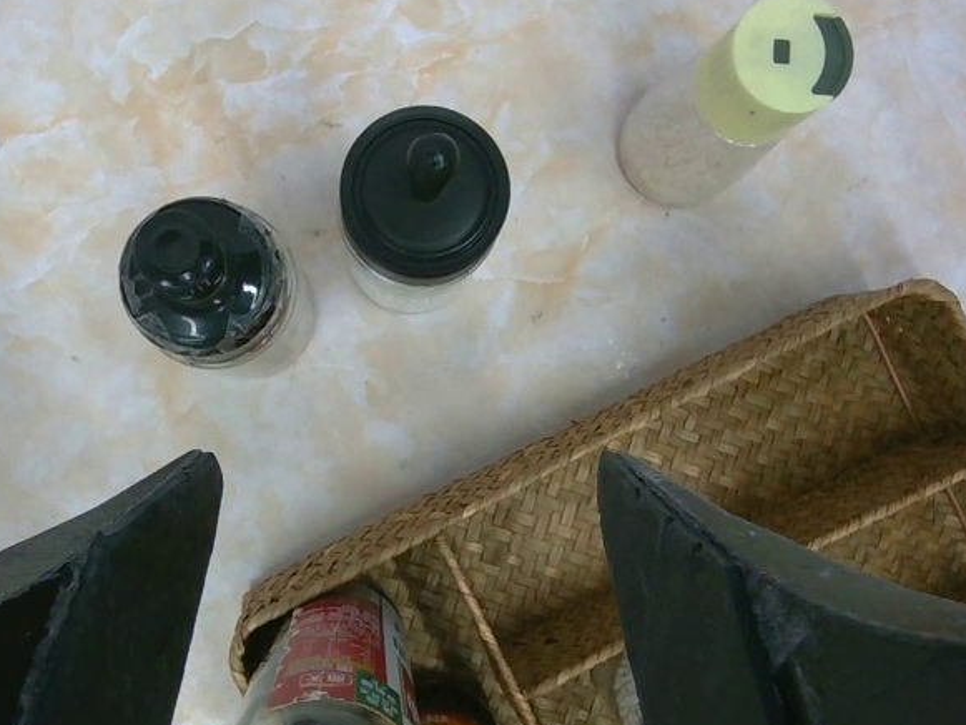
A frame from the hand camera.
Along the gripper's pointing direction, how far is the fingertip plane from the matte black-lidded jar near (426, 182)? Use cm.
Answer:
Approx. 11.6 centimetres.
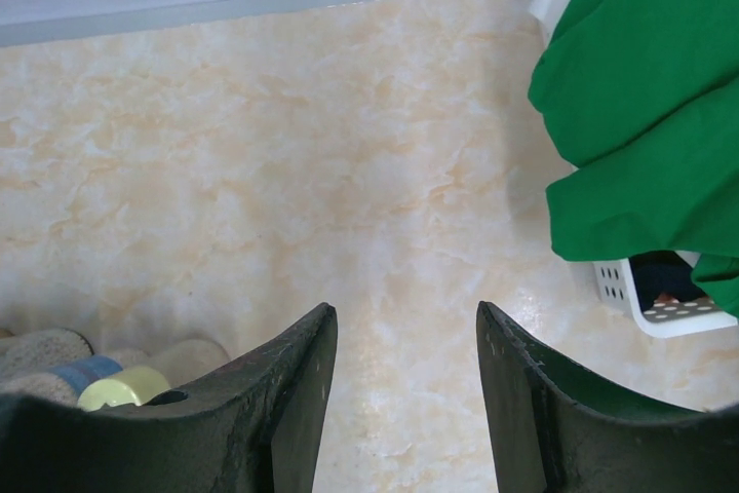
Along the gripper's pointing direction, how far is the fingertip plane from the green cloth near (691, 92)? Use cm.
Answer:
Approx. 14.4 centimetres.
